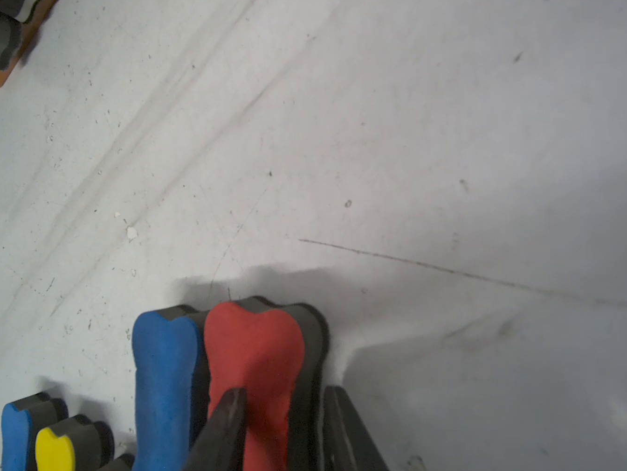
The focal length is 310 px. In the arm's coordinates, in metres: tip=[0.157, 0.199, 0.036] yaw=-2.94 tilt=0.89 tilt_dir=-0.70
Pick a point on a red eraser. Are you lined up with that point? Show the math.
Red eraser: at (252, 347)
Where the gripper would land if lowered straight down: (287, 405)
Offset right in the picture ≈ -0.009 m
Offset up in the picture ≈ 0.015 m
Picture right, in the arm's axes = (cos(yaw), sin(yaw)) = (cos(-2.94), sin(-2.94)) = (-0.980, -0.200)
Picture up, in the arm's axes = (-sin(yaw), cos(yaw)) = (0.200, -0.980)
Move = offset right · picture right + offset up · picture up = -0.009 · (-0.980, -0.200) + 0.015 · (0.200, -0.980) = (0.012, -0.013) m
New position = tip + move = (0.157, 0.199) + (0.012, -0.013) = (0.169, 0.186) m
Distance to move = √(0.012² + (-0.013)²) = 0.018 m
Lined up (within 0.02 m)? 0.018 < 0.02, so yes
